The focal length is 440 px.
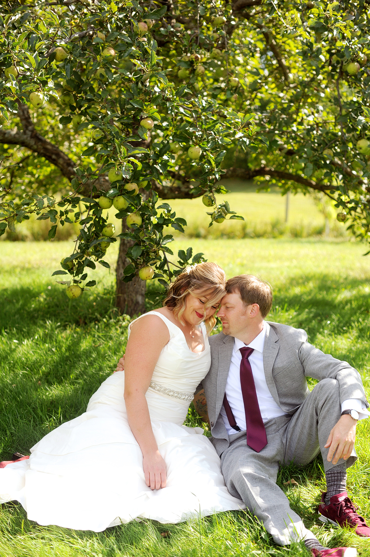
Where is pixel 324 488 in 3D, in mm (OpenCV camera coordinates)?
(730, 1096, 2297)

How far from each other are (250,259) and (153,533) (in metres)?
7.87

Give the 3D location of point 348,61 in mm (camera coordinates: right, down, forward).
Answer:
(1096, -1452, 2945)

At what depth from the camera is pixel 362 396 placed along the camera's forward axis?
6.52 ft

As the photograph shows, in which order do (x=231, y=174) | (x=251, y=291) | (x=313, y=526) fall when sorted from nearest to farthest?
1. (x=313, y=526)
2. (x=251, y=291)
3. (x=231, y=174)

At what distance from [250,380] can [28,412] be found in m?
1.54

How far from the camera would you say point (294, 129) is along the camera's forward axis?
3.71 m

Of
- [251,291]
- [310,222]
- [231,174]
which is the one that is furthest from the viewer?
[310,222]

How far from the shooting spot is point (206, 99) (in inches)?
112

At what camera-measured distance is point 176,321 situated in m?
2.39

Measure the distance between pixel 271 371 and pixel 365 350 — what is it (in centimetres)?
198

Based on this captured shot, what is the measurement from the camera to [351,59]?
9.65ft

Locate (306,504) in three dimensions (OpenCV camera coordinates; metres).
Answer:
(0.59, 1.10, 2.14)

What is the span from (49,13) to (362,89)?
2.04 metres

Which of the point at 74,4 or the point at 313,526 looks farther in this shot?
the point at 74,4

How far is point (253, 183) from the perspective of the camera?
5.52 metres

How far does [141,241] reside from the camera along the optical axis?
7.79 ft

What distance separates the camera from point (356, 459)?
2.04 metres

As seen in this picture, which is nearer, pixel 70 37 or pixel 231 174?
pixel 70 37

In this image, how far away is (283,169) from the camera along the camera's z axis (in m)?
5.11

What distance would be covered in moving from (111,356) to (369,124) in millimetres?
2533

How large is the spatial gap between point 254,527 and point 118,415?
2.70 ft

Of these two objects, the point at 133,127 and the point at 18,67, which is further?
the point at 133,127
